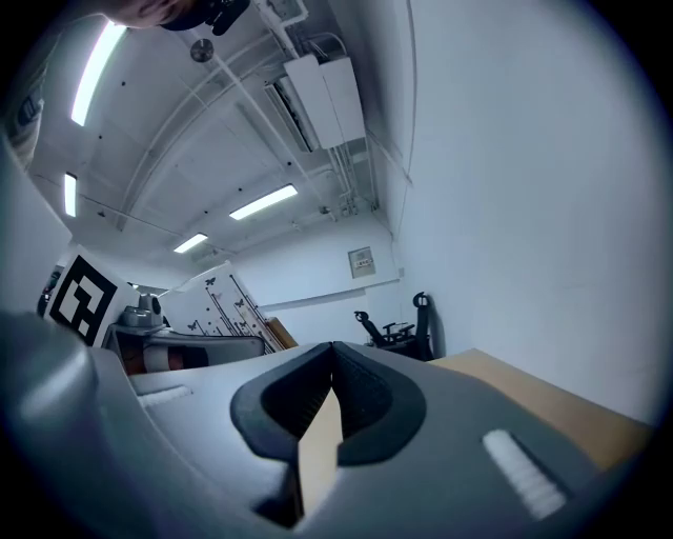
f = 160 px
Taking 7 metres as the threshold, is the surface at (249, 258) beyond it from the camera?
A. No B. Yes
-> A. No
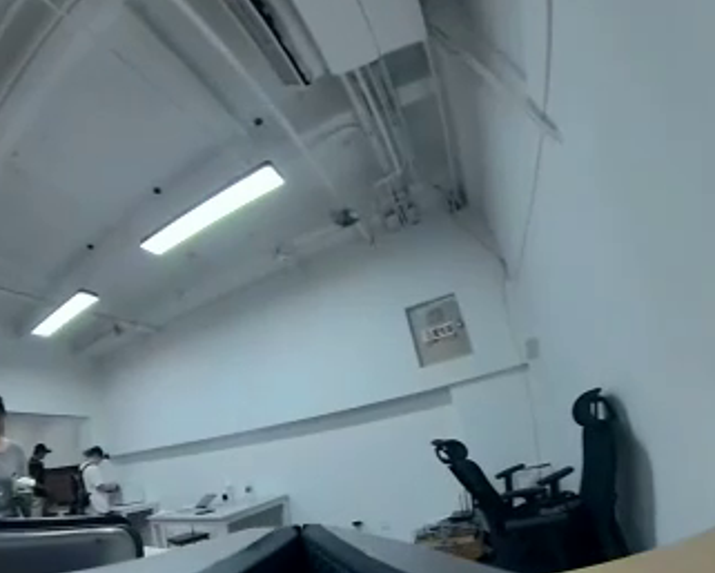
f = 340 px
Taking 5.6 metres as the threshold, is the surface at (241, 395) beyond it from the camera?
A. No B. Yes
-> A. No
